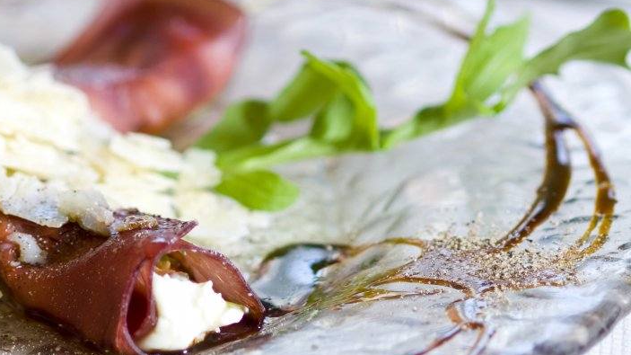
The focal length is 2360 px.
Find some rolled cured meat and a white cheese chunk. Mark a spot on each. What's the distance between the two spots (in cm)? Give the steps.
Rolled cured meat: at (83, 267), depth: about 43.2 cm
White cheese chunk: at (187, 313), depth: about 42.9 cm
Offset in the image plane: about 2.1 cm
Depth offset = 43.2 - 42.9 = 0.3 cm
Total distance = sqrt(offset in the image plane^2 + depth offset^2) = sqrt(2.1^2 + 0.3^2) = 2.1 cm
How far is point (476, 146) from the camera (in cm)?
48.4
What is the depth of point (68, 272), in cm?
43.3
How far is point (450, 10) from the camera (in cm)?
54.3
